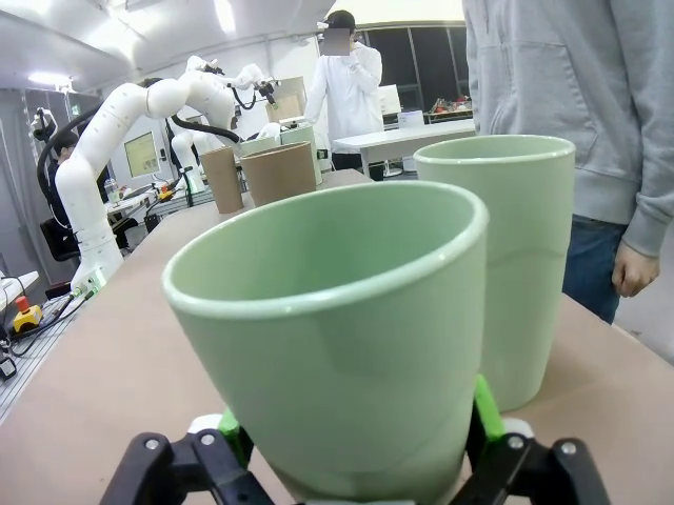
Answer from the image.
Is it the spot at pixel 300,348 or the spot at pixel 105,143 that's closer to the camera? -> the spot at pixel 300,348
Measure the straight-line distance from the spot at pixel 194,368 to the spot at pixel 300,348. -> approximately 305mm
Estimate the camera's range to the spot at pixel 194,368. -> approximately 325mm
